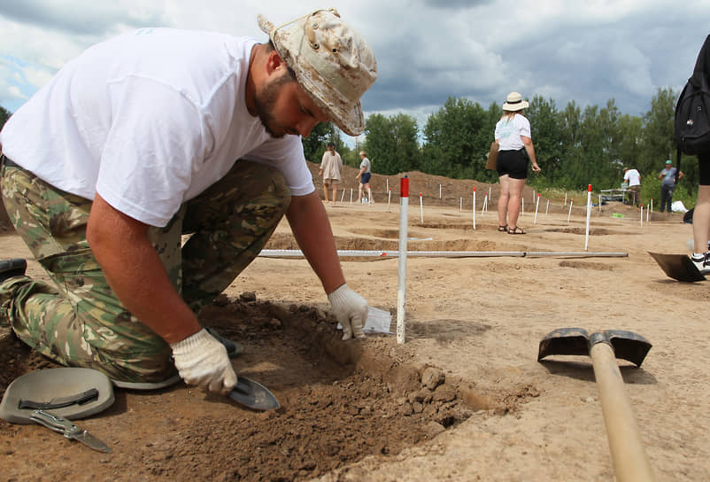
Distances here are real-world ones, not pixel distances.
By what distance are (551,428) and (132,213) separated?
1324 millimetres

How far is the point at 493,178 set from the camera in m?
39.7

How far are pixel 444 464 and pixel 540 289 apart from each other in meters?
2.33

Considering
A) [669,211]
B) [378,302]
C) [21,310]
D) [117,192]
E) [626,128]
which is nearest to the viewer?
[117,192]

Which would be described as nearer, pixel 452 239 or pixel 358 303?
pixel 358 303

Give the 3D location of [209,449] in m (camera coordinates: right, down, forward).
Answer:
(-0.42, 0.60, 1.39)

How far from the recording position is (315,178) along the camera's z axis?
2414 cm

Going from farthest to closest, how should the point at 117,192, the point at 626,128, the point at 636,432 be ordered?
the point at 626,128, the point at 117,192, the point at 636,432

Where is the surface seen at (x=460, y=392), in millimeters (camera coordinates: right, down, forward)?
(372, 534, 1712)

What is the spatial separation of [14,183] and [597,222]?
11780mm

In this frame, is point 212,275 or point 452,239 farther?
point 452,239

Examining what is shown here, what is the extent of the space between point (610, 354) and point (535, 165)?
5.31 meters

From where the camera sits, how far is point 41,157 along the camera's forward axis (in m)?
1.60

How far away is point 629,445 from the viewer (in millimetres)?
1045

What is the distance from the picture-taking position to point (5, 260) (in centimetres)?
211

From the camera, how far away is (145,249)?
1.39 metres

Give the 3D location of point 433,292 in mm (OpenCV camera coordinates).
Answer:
(507, 335, 3150)

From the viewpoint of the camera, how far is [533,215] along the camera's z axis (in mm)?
14383

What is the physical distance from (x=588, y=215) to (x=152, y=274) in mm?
5036

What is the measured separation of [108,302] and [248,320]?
0.97 meters

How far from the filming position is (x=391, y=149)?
150 ft

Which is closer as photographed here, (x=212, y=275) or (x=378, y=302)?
(x=212, y=275)

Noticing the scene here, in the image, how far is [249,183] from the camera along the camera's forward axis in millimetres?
2000
